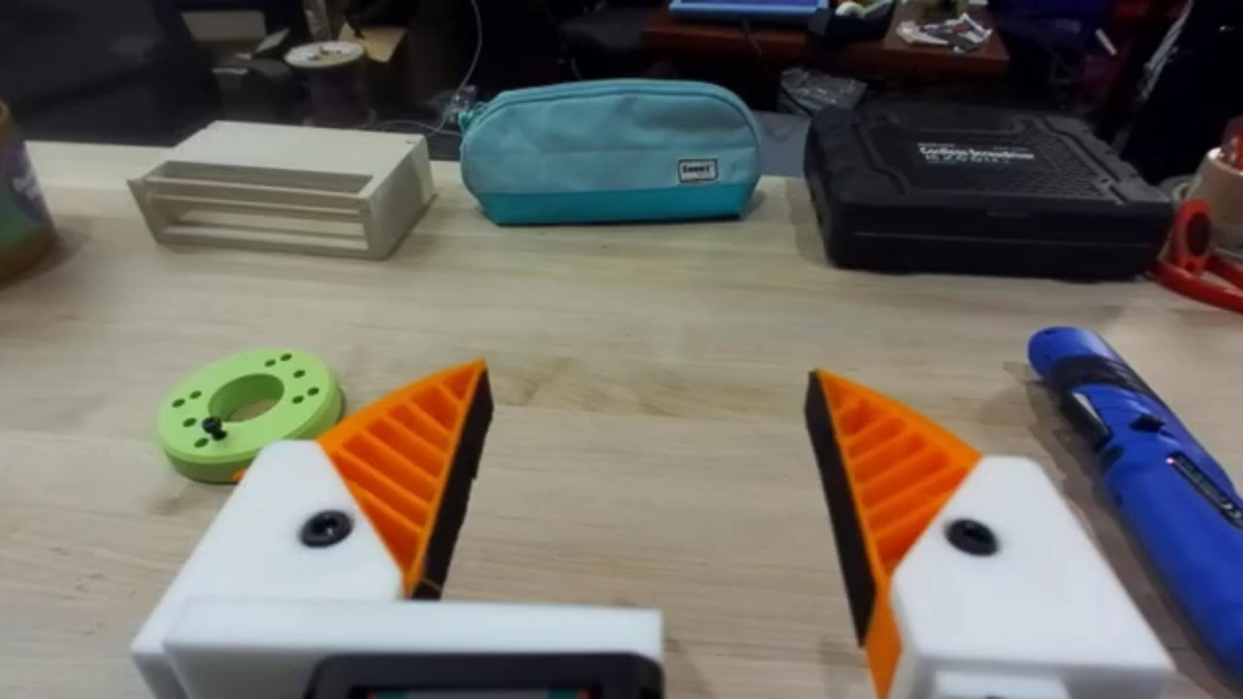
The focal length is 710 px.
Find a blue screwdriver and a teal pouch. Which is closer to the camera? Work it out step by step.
Blue screwdriver: at (1146, 457), depth ≈ 33.1 cm
Teal pouch: at (612, 146), depth ≈ 54.7 cm
Compare the depths: 33.1 < 54.7
Answer: blue screwdriver
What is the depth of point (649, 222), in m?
0.57
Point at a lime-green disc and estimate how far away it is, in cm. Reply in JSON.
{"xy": [243, 408], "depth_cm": 39.9}
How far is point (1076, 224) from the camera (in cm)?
48.6
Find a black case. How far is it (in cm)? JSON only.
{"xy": [981, 175], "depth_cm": 50.4}
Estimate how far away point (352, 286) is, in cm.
50.0
